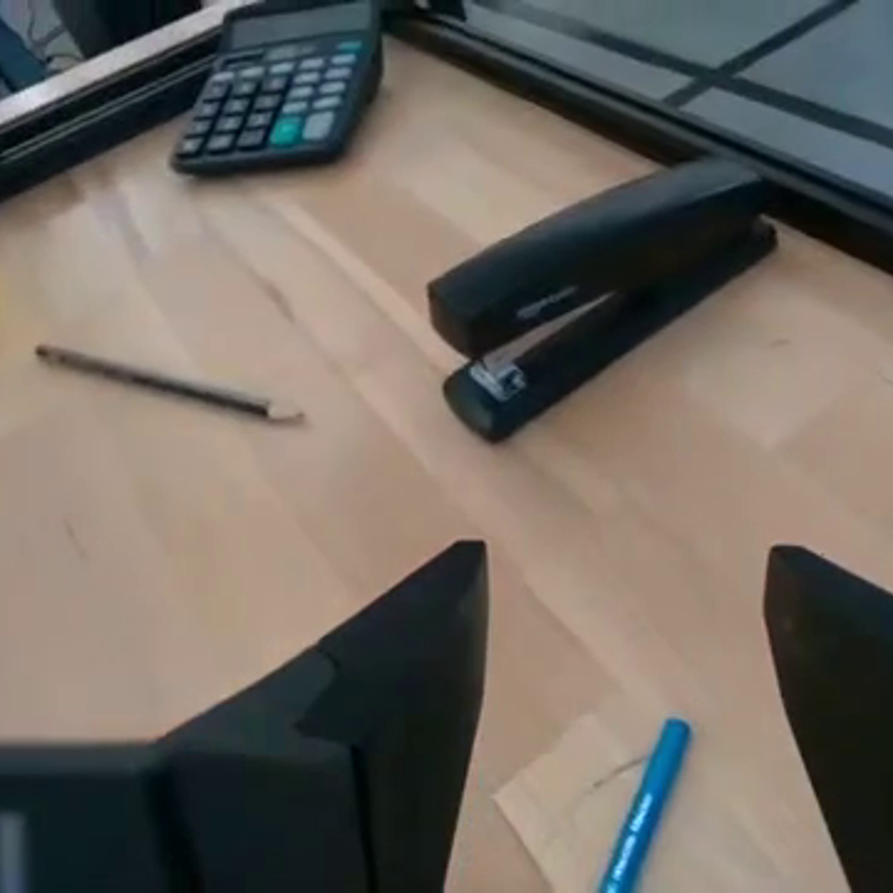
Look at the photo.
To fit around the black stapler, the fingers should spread 6.0 centimeters.
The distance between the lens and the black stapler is 28.1 centimeters.
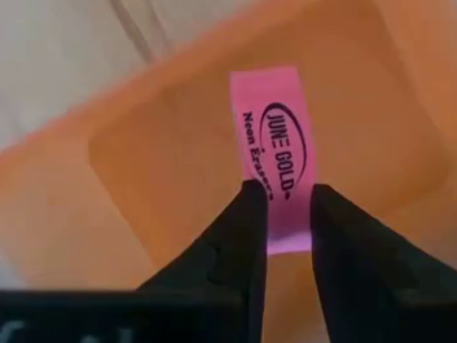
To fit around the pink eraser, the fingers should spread 1.8 centimeters.
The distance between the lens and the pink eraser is 10.7 centimeters.
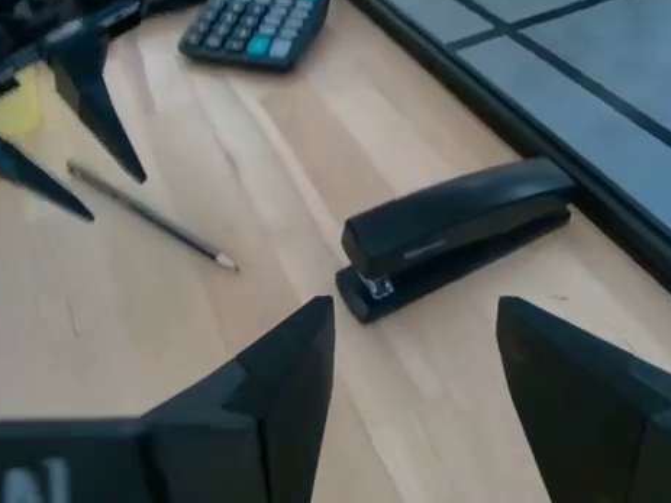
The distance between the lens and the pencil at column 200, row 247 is 29.9 centimeters.
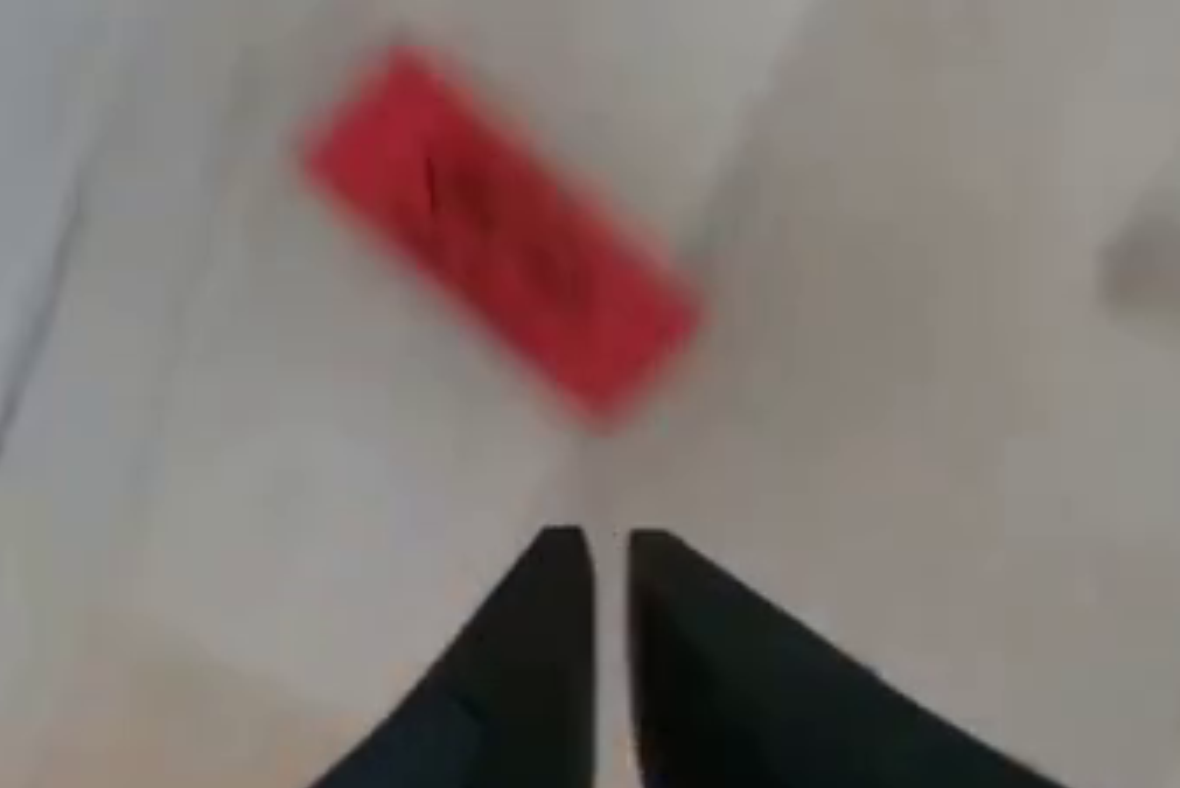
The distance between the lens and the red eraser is 13.5 centimeters.
